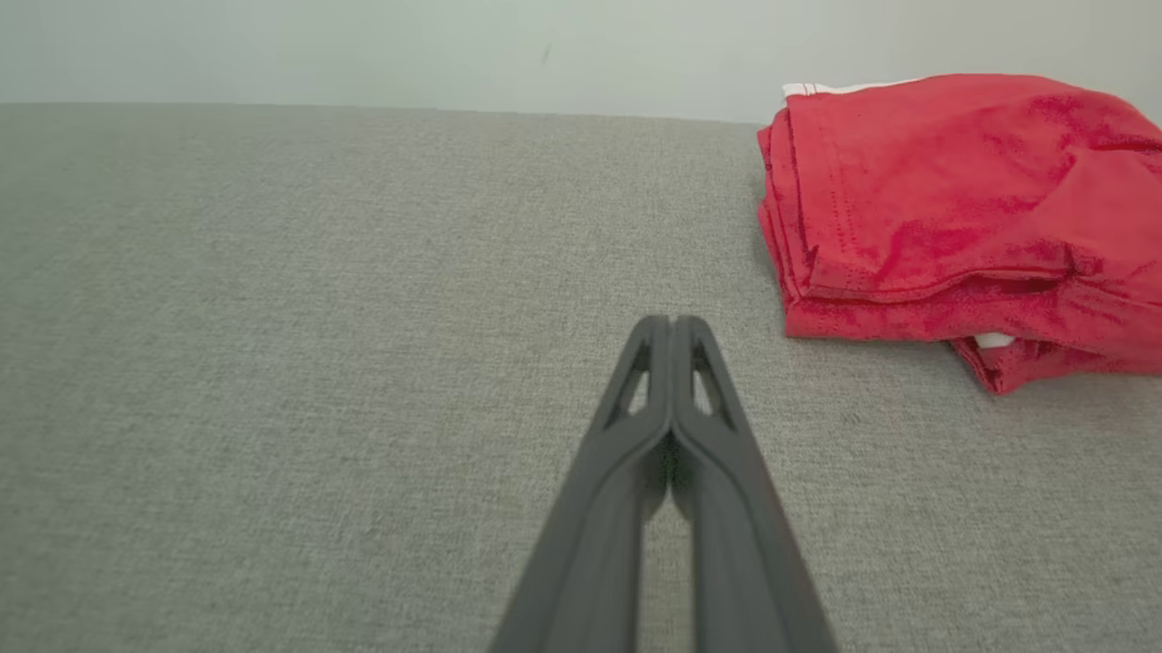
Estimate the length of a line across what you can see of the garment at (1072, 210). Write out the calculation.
Actual size ~ 11.2 cm
Edge pixels: (1071, 373), (1073, 87)
Apparent size = sqrt((1073 - 1071)**2 + (373 - 87)**2) = 286 px
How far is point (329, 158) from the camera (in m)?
0.344
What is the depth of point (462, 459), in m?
0.189
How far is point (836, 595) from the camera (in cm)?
16.5
